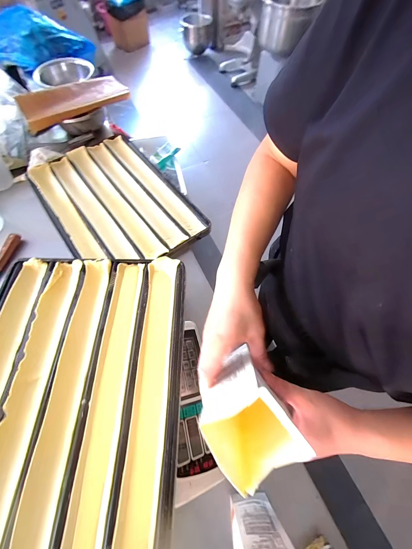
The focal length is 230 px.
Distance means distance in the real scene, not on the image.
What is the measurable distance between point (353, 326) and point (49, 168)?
1033 millimetres

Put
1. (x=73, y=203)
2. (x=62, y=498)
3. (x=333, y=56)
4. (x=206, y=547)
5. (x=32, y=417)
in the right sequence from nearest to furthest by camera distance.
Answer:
1. (x=333, y=56)
2. (x=62, y=498)
3. (x=32, y=417)
4. (x=206, y=547)
5. (x=73, y=203)

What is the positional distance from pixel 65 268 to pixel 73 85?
3.201 feet

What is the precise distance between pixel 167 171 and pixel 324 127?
5.761 ft

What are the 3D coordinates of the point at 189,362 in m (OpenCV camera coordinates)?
(-0.038, 0.204, 0.529)

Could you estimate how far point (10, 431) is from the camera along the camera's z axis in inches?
15.52

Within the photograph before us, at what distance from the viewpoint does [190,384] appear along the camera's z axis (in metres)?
0.51

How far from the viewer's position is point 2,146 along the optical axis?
2.652 ft

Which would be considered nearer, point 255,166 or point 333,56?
point 333,56

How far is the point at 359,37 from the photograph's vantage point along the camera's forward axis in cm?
17.4

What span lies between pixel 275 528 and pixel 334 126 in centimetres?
54.7

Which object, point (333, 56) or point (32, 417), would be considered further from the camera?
point (32, 417)

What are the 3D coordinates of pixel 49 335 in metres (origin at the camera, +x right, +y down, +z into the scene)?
(-0.329, 0.128, 0.480)

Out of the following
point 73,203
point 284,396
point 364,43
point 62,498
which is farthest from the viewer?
point 73,203

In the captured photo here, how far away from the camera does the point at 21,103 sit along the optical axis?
33.21 inches

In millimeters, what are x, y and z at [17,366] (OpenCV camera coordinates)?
(-356, 174, 433)

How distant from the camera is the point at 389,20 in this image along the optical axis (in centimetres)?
15.8

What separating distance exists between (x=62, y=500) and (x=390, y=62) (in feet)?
2.11

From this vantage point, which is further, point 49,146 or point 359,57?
point 49,146

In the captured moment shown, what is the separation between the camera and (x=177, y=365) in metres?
0.44

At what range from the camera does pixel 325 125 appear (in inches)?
8.63

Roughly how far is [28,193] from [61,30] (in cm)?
122.4

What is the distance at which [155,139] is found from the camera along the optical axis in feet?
6.25
